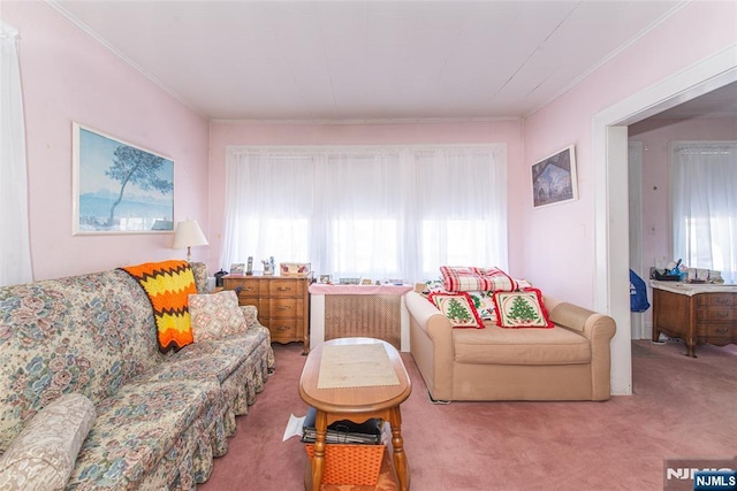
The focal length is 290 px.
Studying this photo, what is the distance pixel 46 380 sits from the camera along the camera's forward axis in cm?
130

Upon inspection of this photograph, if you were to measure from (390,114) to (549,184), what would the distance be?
1.87 m

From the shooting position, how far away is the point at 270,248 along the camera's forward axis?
358 centimetres

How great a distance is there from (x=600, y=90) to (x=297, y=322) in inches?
138

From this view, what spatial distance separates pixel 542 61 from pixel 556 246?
1.67 metres

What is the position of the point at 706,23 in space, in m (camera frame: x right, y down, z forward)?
(1.92, -1.26, 1.67)

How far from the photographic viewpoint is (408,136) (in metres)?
3.55

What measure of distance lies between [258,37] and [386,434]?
2704mm

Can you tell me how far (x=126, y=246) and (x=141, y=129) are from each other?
101cm

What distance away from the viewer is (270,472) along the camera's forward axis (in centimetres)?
158

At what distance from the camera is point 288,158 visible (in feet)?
11.8

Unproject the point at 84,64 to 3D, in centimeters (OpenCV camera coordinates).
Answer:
(-192, -122, 200)

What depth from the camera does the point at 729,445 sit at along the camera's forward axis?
176cm

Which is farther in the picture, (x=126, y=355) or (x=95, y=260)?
(x=95, y=260)

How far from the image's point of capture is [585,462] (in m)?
1.63

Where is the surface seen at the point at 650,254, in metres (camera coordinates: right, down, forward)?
(3.38, 0.11, 3.54)

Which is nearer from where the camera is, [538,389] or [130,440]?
[130,440]

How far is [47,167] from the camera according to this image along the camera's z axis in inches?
69.5

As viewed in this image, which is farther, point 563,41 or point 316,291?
point 316,291

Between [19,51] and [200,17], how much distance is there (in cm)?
96

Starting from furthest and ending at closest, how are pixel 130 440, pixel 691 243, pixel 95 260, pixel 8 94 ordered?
pixel 691 243 → pixel 95 260 → pixel 8 94 → pixel 130 440

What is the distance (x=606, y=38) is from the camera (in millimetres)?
2107

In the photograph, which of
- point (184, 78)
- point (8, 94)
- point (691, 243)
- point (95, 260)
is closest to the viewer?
point (8, 94)
